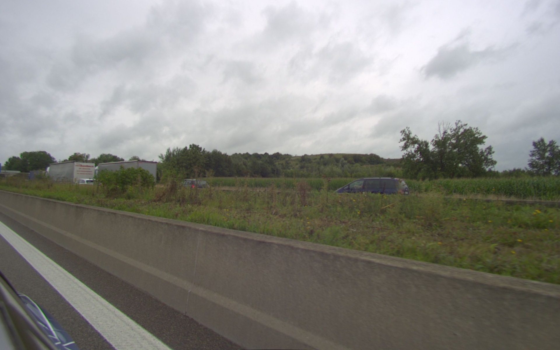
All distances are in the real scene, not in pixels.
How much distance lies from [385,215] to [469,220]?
44.6 inches

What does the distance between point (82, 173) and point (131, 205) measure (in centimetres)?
3962

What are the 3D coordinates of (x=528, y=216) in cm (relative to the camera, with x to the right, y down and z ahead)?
(318, 52, 366)

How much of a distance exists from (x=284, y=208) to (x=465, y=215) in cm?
279

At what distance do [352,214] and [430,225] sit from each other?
45.8 inches

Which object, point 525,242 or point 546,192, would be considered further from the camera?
point 546,192

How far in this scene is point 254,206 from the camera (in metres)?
5.69

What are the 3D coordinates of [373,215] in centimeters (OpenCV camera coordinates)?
(147, 61, 438)

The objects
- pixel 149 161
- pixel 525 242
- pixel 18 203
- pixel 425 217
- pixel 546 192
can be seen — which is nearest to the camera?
pixel 525 242

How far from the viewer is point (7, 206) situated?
40.8 ft

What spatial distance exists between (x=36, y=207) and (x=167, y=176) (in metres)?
4.57

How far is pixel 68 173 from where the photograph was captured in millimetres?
41356

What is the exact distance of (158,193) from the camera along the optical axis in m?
9.24

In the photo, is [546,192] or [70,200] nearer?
[70,200]

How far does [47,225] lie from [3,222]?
4.63 meters

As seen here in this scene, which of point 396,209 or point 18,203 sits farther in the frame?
point 18,203

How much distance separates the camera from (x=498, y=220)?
146 inches

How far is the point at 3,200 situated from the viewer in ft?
44.3

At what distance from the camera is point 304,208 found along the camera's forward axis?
17.6ft

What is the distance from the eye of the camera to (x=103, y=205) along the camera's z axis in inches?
249

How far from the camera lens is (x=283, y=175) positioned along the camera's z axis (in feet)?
20.6

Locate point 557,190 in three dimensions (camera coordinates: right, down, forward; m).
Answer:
(24.85, 1.39, 25.69)

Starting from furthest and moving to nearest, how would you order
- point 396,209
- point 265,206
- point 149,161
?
point 149,161, point 265,206, point 396,209
